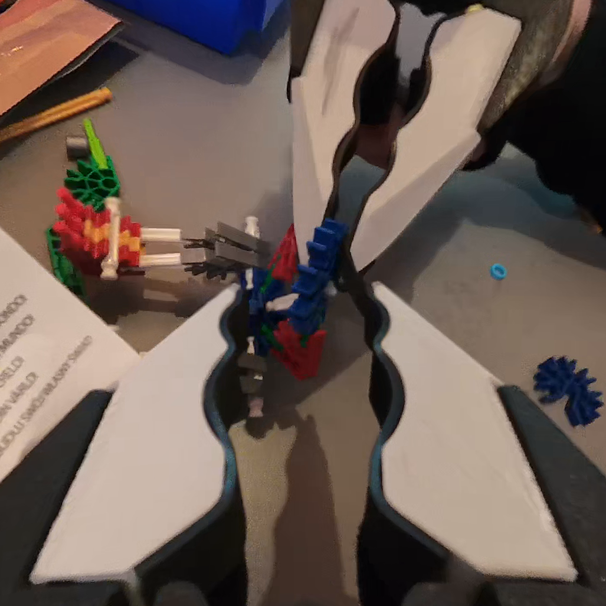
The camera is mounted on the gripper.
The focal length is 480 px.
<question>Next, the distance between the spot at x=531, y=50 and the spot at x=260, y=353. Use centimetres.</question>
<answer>About 13.5 cm, straight-line.</answer>
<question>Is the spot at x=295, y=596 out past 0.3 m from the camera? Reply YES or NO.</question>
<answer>NO</answer>
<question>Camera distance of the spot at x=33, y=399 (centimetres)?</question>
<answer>It's about 9.2 cm away.</answer>
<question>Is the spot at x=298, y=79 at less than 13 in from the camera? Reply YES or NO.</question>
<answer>YES</answer>
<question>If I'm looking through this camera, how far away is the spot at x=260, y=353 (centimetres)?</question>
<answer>About 17.6 cm from the camera.</answer>
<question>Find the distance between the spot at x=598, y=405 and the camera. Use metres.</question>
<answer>Close to 0.244 m.</answer>
